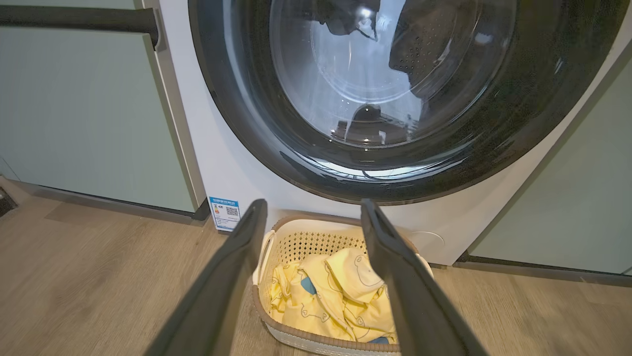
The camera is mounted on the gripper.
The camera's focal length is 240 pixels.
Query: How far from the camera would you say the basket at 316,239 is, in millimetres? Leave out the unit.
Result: 516
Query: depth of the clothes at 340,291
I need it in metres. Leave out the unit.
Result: 0.429
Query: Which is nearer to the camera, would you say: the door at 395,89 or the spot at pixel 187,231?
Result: door at 395,89
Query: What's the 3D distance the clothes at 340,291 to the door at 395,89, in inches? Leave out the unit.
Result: 13.8
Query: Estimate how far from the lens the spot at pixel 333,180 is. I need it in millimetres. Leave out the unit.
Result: 397
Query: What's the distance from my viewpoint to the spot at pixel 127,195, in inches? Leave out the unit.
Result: 22.0
